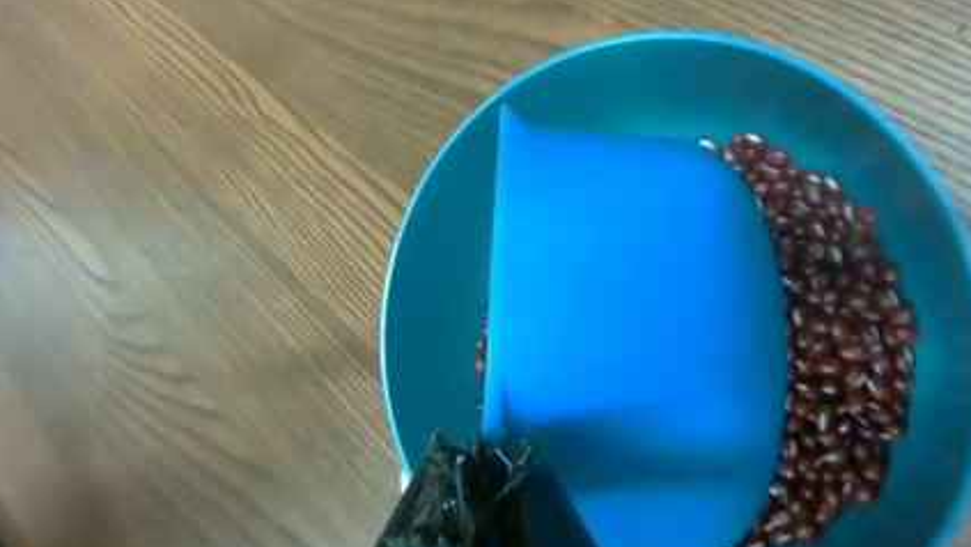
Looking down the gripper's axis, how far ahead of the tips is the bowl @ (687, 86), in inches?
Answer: About 5.8in along the axis.
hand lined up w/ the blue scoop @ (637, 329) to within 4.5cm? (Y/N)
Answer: Y
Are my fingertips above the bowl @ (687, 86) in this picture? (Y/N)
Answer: N.
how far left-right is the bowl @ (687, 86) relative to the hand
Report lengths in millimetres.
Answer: Best guess: 54mm right.
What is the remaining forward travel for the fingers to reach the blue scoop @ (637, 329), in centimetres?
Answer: Looks like 1.8cm.
